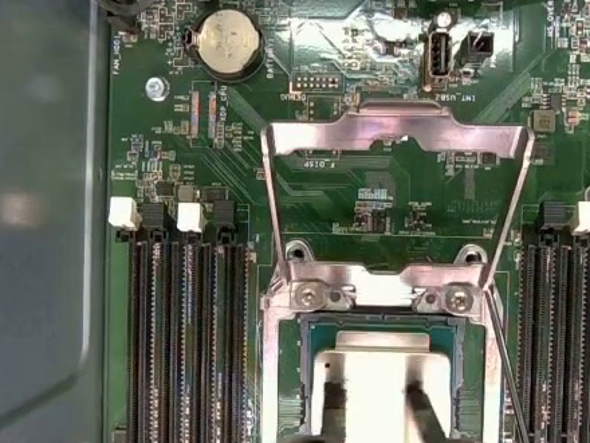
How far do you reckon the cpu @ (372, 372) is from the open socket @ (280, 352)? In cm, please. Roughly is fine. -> 3 cm
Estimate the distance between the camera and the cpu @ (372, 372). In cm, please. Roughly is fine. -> 16 cm
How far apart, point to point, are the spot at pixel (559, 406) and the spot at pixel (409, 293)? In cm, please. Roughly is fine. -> 6 cm
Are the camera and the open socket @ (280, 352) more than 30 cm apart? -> no
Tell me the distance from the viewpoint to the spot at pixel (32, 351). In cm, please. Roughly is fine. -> 15 cm
